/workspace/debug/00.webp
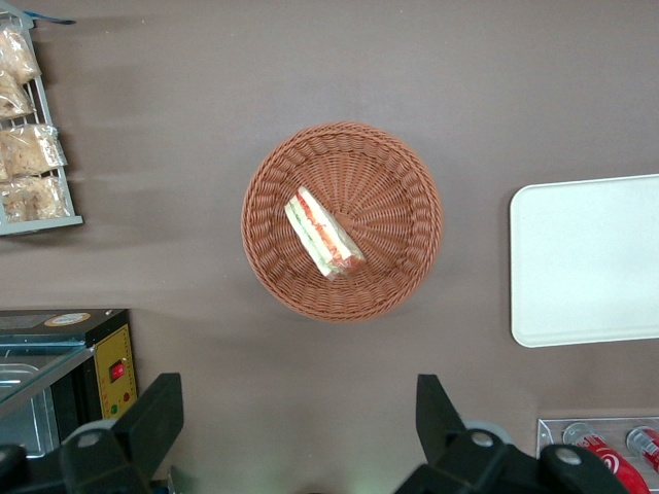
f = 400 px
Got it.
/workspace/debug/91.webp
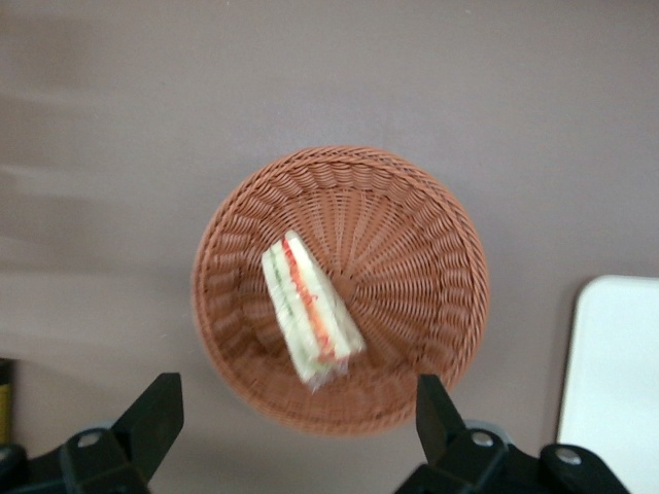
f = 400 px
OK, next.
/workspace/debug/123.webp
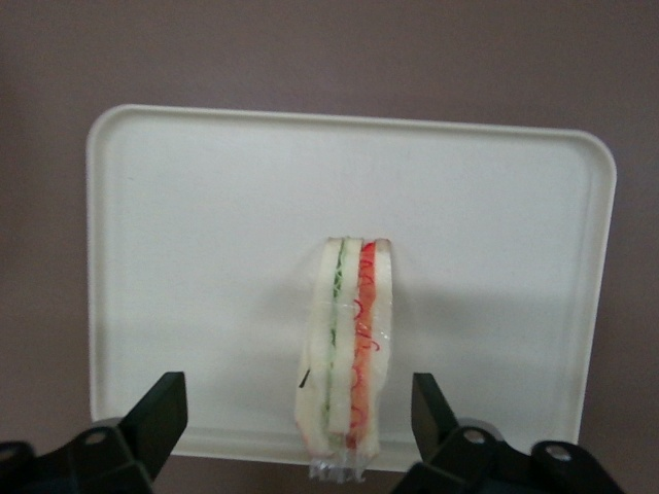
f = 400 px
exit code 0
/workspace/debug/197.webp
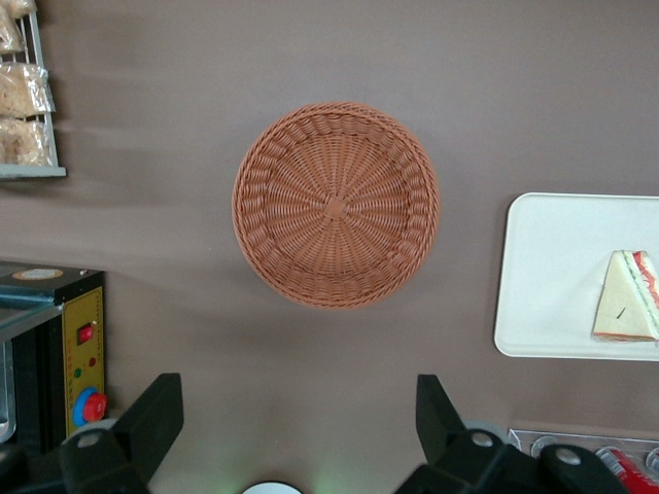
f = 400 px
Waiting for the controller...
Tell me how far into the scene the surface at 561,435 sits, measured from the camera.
68.3 centimetres.

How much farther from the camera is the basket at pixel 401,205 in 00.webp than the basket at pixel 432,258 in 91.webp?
18.4 centimetres.

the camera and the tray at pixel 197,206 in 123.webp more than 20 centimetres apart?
Yes.

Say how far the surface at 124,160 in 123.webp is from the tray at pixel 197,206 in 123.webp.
6.4 centimetres.

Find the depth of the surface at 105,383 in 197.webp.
68.4 centimetres.

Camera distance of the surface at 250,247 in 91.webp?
43.4 centimetres.

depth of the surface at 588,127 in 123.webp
28.5 centimetres.

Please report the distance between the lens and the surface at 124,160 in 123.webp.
29.6 centimetres.

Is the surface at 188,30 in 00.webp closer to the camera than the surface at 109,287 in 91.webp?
No.

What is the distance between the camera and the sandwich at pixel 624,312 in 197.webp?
60.2 centimetres.

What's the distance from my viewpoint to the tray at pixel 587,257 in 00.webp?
63.4 centimetres.

